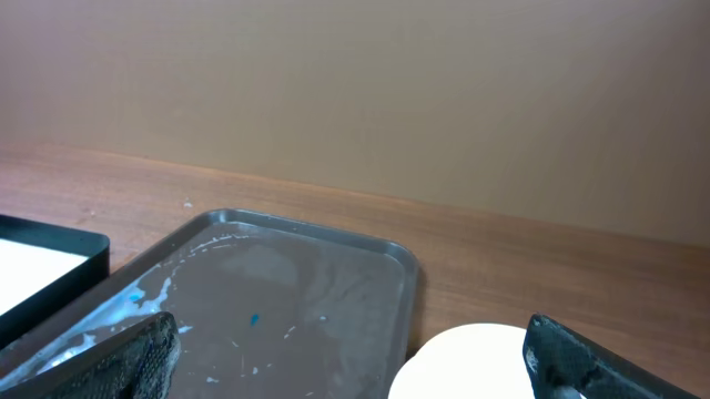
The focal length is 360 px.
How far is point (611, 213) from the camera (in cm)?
55.9
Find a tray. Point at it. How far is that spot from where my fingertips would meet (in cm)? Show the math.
Where the fingertips would meet: at (350, 330), depth ≈ 9.5 cm
Tray: at (284, 292), depth ≈ 37.9 cm
Forward = object depth − fingertip depth = 37.9 − 9.5 = 28.4 cm
Right of the fingertips ≈ -7.0 cm
Down from the fingertips ≈ 6.4 cm
Distance = √(forward² + right² + down²) = √(28.4² + (-7.0)² + 6.4²) = 29.9 cm
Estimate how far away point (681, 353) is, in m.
0.35
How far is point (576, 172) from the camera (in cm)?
54.6
